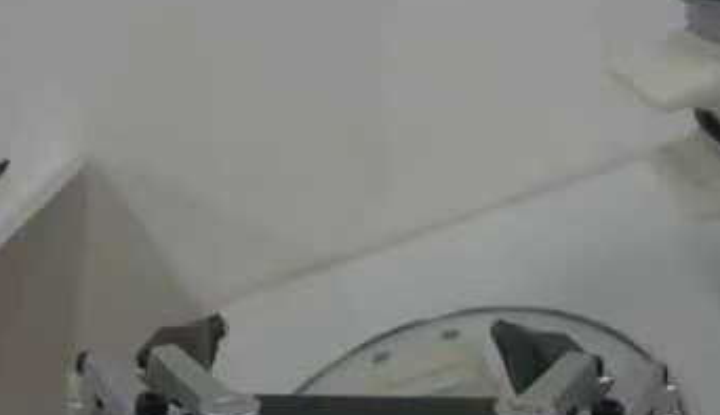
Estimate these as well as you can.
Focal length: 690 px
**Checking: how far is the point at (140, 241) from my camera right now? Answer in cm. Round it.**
71 cm, roughly.

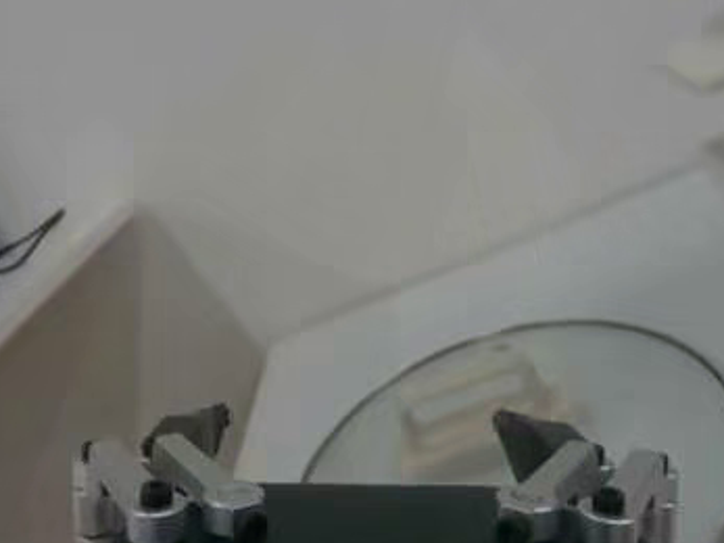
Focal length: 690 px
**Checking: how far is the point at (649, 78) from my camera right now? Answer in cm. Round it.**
63 cm, roughly.

